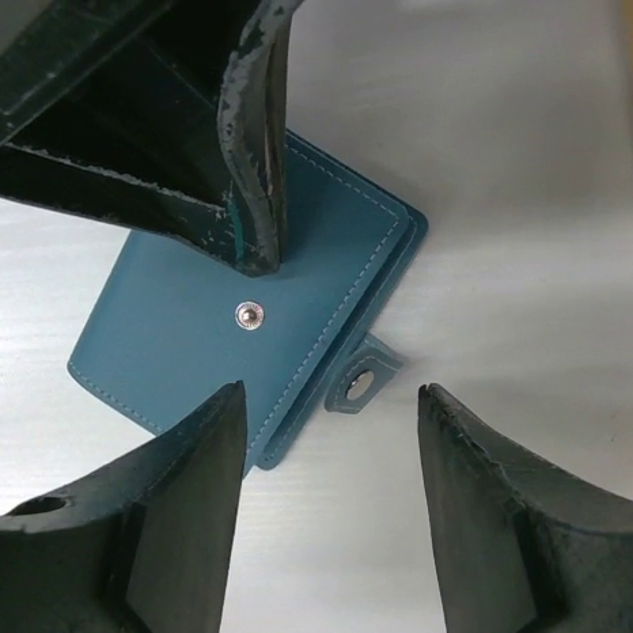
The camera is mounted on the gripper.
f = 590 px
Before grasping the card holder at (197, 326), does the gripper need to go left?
yes
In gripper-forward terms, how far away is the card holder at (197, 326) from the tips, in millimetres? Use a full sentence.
Counting only the direction the gripper points, the card holder at (197, 326) is ahead of the jaw tips by 36 millimetres.
